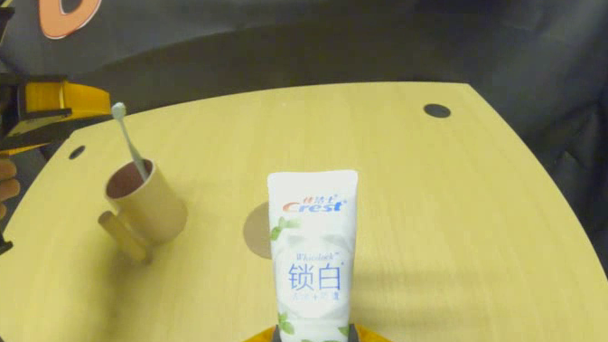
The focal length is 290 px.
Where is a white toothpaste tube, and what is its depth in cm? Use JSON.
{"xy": [313, 195], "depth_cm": 11.3}
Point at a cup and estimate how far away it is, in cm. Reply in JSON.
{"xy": [144, 223], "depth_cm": 31.5}
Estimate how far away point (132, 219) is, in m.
0.304
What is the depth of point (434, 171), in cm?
40.2
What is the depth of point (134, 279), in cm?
31.2
